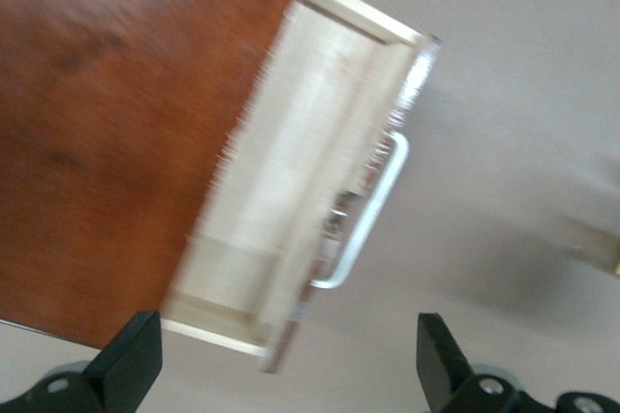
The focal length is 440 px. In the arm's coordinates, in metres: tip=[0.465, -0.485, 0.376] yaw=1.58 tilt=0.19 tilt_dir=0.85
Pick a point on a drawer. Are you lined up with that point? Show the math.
Drawer: at (313, 167)
Going straight down, the gripper lands at: (265, 177)
Offset right in the image ~ 0.046 m
Offset up in the image ~ 0.008 m
Image right, in the arm's axes = (cos(yaw), sin(yaw)) = (cos(1.58), sin(1.58)) = (-0.009, 1.000)
Image up, in the arm's axes = (-sin(yaw), cos(yaw)) = (-1.000, -0.009)
Move = offset right * image right + offset up * image up = 0.046 * (-0.009, 1.000) + 0.008 * (-1.000, -0.009) = (-0.008, 0.046) m
New position = tip + move = (0.465, -0.485) + (-0.008, 0.046) = (0.457, -0.439) m
Distance to move = sqrt((-0.008)**2 + 0.046**2) = 0.047 m
Lined up (within 0.02 m)? 0.047 >= 0.02, so no
